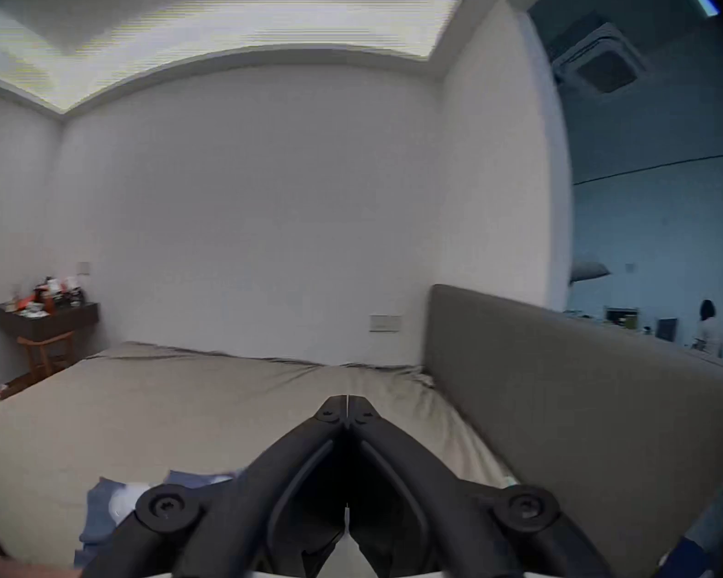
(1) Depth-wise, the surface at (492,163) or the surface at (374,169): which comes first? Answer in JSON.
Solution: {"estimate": "surface at (492,163)"}
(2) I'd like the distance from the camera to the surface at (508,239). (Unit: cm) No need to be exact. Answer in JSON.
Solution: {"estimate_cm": 87}
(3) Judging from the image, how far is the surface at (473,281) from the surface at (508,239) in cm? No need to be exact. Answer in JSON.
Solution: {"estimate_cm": 30}
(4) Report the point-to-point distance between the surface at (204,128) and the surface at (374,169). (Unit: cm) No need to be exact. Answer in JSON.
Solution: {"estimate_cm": 109}
